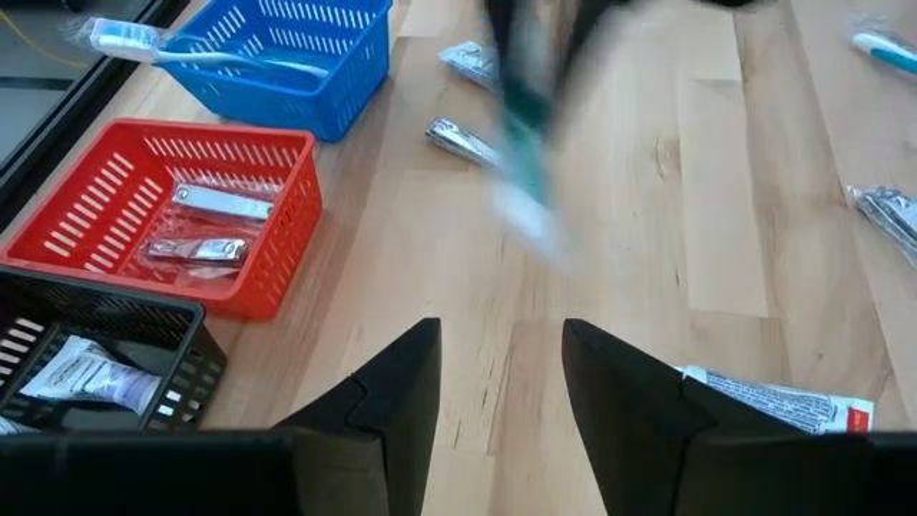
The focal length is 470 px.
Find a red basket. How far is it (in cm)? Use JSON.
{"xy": [96, 217], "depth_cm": 29.4}
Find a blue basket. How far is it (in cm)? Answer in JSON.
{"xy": [325, 35], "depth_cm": 38.5}
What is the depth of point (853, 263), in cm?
25.4
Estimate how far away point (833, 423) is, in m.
0.207
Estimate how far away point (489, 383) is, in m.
0.243
